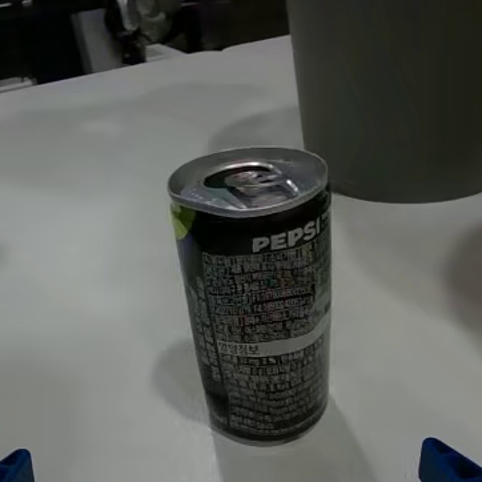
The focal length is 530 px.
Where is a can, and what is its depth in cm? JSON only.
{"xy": [254, 249], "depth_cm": 15.5}
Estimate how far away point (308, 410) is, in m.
0.201
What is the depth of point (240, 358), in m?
0.182
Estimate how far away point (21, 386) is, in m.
0.247
